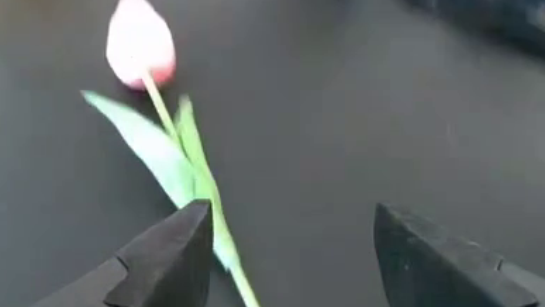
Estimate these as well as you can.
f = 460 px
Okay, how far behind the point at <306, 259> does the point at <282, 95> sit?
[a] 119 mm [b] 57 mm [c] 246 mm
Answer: b
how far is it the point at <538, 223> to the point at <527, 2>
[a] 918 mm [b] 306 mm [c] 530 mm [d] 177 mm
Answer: d
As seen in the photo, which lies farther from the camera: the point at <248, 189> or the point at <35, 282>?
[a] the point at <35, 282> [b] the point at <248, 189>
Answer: b
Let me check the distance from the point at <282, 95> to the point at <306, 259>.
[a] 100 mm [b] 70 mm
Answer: a
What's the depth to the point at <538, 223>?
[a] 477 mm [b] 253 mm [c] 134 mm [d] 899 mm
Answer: b
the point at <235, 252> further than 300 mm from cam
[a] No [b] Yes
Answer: a
